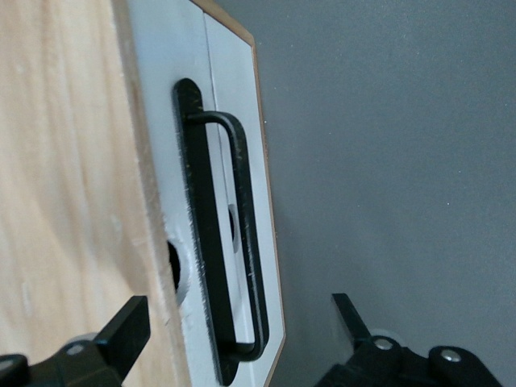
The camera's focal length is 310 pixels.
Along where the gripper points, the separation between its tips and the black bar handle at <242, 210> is 0.029 meters.
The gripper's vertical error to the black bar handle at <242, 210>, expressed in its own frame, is 0.052 meters up.
